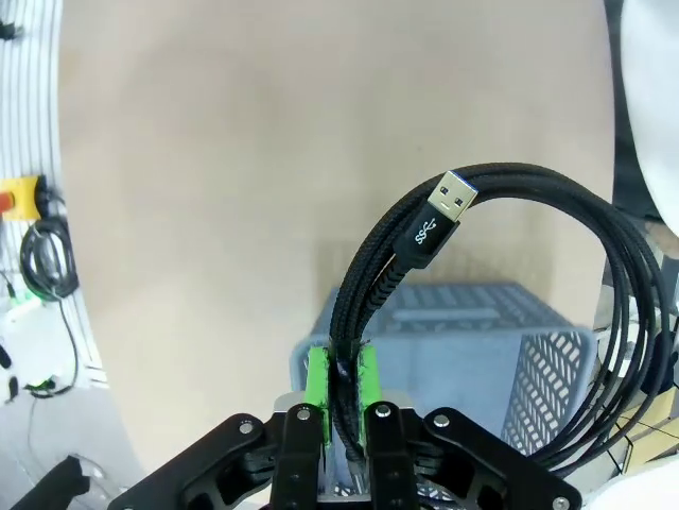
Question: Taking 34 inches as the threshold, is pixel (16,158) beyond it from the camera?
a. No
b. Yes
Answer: a.

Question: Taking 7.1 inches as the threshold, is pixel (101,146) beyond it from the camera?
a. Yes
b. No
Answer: a.

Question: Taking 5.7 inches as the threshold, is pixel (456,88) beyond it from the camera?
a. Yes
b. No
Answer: a.

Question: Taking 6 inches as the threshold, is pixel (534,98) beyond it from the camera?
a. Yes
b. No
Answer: a.

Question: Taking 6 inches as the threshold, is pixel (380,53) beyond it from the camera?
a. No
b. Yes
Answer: b.

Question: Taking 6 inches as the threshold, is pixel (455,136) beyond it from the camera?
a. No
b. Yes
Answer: b.

